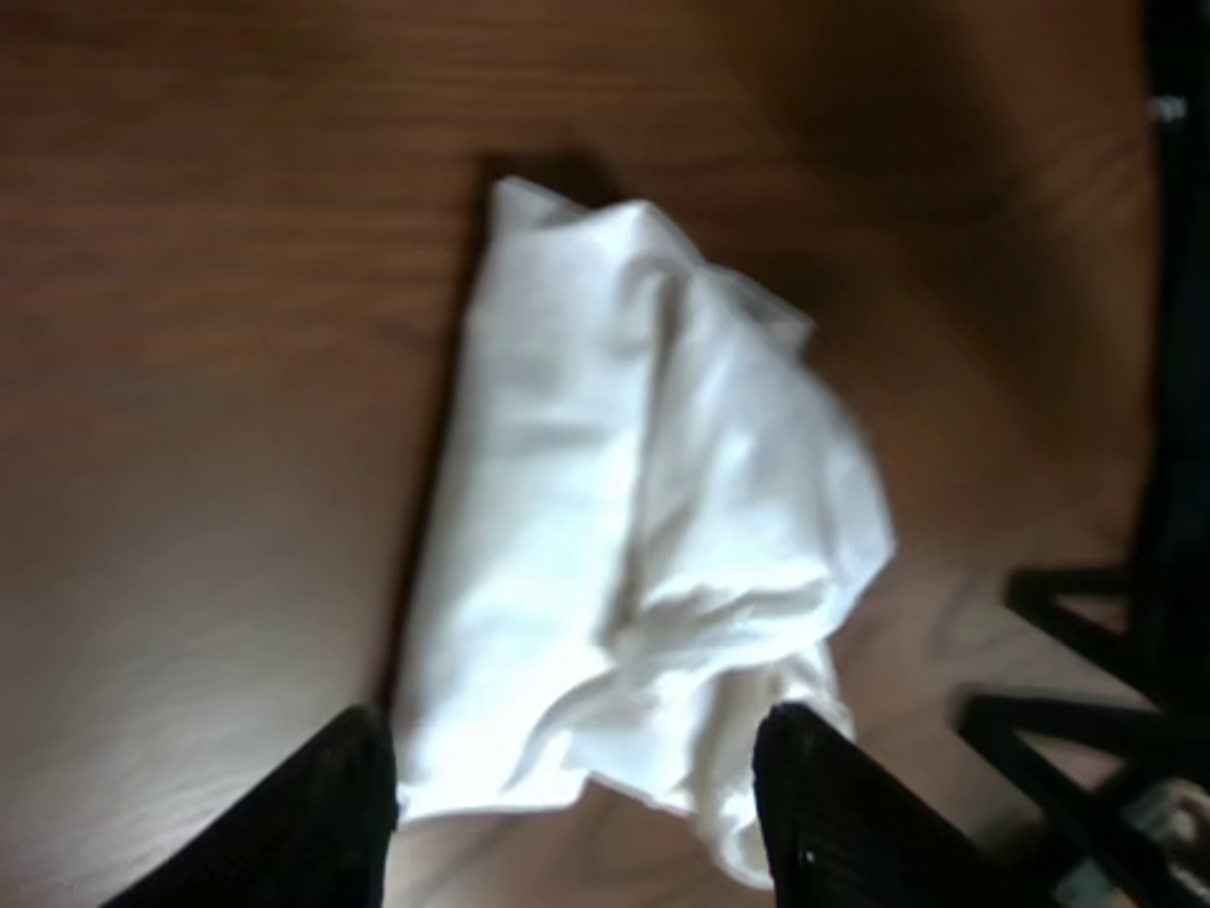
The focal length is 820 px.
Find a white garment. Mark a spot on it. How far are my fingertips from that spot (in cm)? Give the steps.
Where the fingertips would meet: at (571, 744), depth ≈ 9.5 cm
White garment: at (659, 533), depth ≈ 27.6 cm
Ahead = object depth − fingertip depth = 27.6 − 9.5 = 18.1 cm
Right of the fingertips ≈ 2.8 cm
Down from the fingertips ≈ -0.7 cm
Straight-line distance = √(ahead² + right² + down²) = √(18.1² + 2.8² + (-0.7)²) = 18.3 cm
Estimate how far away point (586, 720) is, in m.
0.293
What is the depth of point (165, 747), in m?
0.254
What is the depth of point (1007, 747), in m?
0.217
